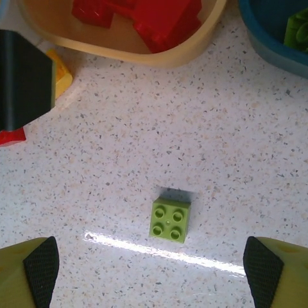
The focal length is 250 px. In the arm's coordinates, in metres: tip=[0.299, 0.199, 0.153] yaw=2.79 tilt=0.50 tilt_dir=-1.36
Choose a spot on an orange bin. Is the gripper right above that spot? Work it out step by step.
Orange bin: at (134, 56)
Going straight down, the gripper lands at: (194, 187)
Offset right in the image ~ -0.032 m
Offset up in the image ~ 0.098 m
Image right, in the arm's axes = (cos(yaw), sin(yaw)) = (cos(2.79), sin(2.79)) = (-0.939, 0.344)
Image up, in the arm's axes = (-sin(yaw), cos(yaw)) = (-0.344, -0.939)
Move = offset right * image right + offset up * image up = -0.032 * (-0.939, 0.344) + 0.098 * (-0.344, -0.939) = (-0.004, -0.103) m
New position = tip + move = (0.299, 0.199) + (-0.004, -0.103) = (0.295, 0.096) m
Distance to move = sqrt((-0.004)**2 + (-0.103)**2) = 0.103 m
Lined up (within 0.02 m)? 0.103 >= 0.02, so no
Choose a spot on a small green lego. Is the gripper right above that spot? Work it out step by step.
Small green lego: at (170, 220)
Going straight down, the gripper lands at: (194, 187)
Offset right in the image ~ -0.018 m
Offset up in the image ~ -0.027 m
Image right, in the arm's axes = (cos(yaw), sin(yaw)) = (cos(2.79), sin(2.79)) = (-0.939, 0.344)
Image up, in the arm's axes = (-sin(yaw), cos(yaw)) = (-0.344, -0.939)
Move = offset right * image right + offset up * image up = -0.018 * (-0.939, 0.344) + (-0.027) * (-0.344, -0.939) = (0.026, 0.019) m
New position = tip + move = (0.299, 0.199) + (0.026, 0.019) = (0.325, 0.218) m
Distance to move = sqrt(0.026**2 + 0.019**2) = 0.032 m
Lined up (within 0.02 m)? 0.032 >= 0.02, so no
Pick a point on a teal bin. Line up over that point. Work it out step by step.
Teal bin: at (281, 53)
Going straight down, the gripper lands at: (194, 187)
Offset right in the image ~ 0.059 m
Offset up in the image ~ 0.091 m
Image right, in the arm's axes = (cos(yaw), sin(yaw)) = (cos(2.79), sin(2.79)) = (-0.939, 0.344)
Image up, in the arm's axes = (-sin(yaw), cos(yaw)) = (-0.344, -0.939)
Move = offset right * image right + offset up * image up = 0.059 * (-0.939, 0.344) + 0.091 * (-0.344, -0.939) = (-0.087, -0.065) m
New position = tip + move = (0.299, 0.199) + (-0.087, -0.065) = (0.212, 0.134) m
Distance to move = sqrt((-0.087)**2 + (-0.065)**2) = 0.109 m
Lined up already (within 0.02 m)? 0.109 >= 0.02, so no
